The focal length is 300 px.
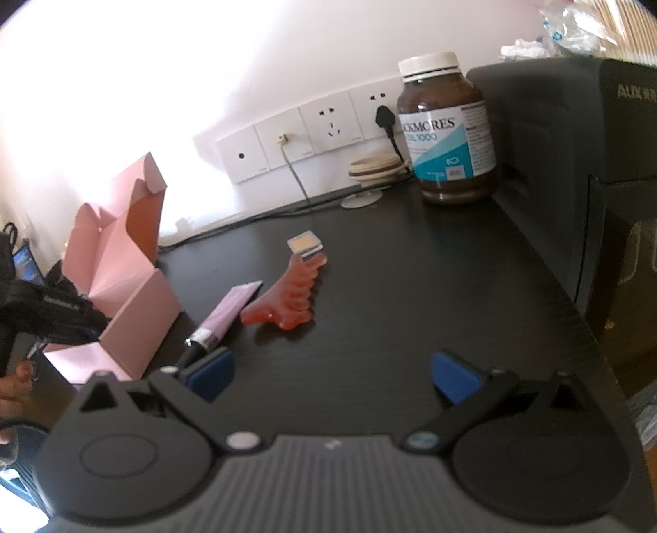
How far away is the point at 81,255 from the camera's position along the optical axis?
1.092 feet

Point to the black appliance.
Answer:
(575, 164)

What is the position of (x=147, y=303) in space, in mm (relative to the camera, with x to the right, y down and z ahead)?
(-186, 24, 268)

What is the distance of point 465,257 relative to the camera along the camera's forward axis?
0.751 feet

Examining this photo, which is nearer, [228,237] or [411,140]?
[411,140]

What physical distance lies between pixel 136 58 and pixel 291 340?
2.104 feet

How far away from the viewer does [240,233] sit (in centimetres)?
48.3

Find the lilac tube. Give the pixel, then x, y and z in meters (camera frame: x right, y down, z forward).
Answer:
(230, 316), at (-0.088, 0.032, 0.256)

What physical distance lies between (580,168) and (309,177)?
0.421m

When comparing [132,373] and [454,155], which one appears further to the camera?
[454,155]

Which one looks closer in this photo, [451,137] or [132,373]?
[132,373]

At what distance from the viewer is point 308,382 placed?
18.1 cm

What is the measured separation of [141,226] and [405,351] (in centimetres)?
28.9

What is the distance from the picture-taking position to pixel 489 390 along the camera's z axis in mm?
73

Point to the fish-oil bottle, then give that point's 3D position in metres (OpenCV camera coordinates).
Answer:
(448, 131), at (0.113, -0.144, 0.256)

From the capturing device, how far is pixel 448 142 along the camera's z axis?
262 millimetres

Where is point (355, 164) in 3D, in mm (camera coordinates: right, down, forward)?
(37, -180, 451)

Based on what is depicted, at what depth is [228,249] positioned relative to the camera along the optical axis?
0.435 meters

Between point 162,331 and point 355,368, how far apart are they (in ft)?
0.716

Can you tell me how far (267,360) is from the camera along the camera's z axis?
209 mm
